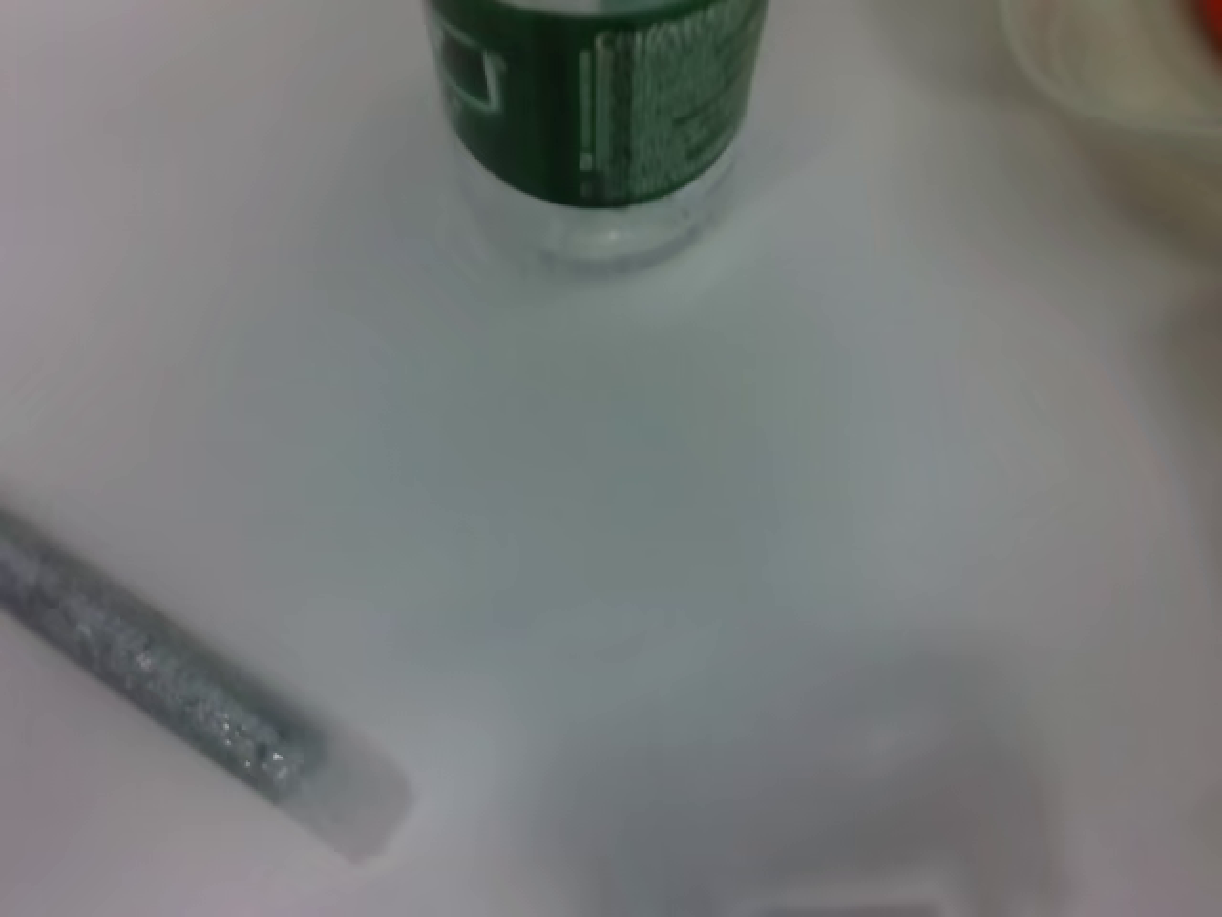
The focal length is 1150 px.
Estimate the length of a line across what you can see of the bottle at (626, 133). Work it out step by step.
Real span ≈ 5.2 cm
Edge pixels: (455, 133), (737, 133)
Apparent span = 737 - 455 = 282 px
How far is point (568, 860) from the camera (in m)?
0.21
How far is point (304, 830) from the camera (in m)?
0.21
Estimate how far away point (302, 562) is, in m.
0.22
